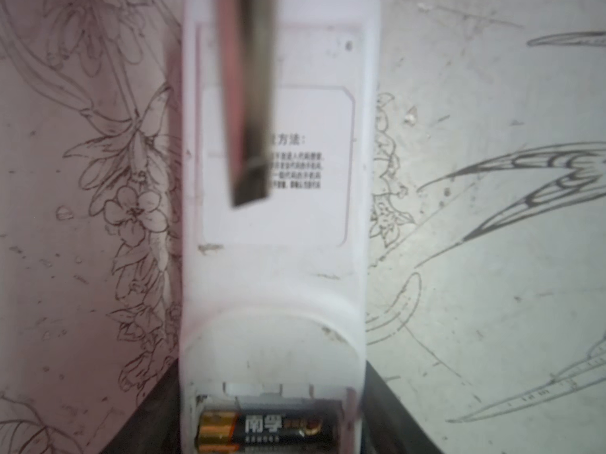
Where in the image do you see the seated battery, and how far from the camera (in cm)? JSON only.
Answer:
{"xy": [262, 433], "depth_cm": 7.7}

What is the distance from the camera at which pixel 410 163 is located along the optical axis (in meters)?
0.10

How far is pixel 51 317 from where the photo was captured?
0.293 ft

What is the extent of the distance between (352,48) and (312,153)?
0.03m

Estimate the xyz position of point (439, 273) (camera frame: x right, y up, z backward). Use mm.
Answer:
(48, -15, -104)

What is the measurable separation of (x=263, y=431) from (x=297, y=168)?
71mm

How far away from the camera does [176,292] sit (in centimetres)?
9.4

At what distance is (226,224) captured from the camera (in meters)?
0.07

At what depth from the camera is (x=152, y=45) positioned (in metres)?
0.09

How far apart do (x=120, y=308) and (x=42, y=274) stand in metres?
0.03

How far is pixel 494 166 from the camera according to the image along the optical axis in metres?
0.10

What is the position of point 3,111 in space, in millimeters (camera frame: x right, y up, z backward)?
(-112, 41, -86)

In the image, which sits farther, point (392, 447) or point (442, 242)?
point (442, 242)

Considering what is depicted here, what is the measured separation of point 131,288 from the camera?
0.09 meters

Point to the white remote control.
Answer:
[275,312]

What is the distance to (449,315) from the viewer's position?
0.343 ft

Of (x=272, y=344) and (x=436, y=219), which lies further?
(x=436, y=219)

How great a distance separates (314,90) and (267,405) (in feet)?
0.27
